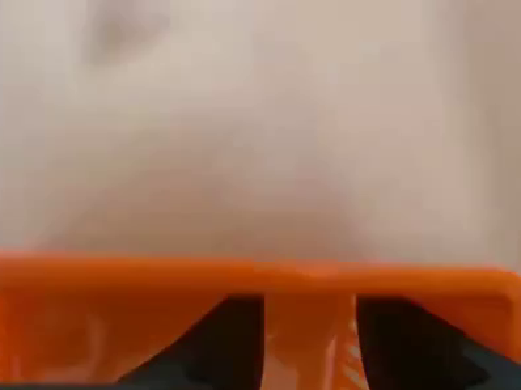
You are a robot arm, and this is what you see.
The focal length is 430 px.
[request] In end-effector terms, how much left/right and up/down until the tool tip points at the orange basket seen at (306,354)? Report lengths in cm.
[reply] 0.1 left, 2.3 down
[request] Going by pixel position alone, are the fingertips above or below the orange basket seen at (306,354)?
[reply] above
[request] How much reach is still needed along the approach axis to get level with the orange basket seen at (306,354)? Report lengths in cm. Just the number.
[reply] 1.2
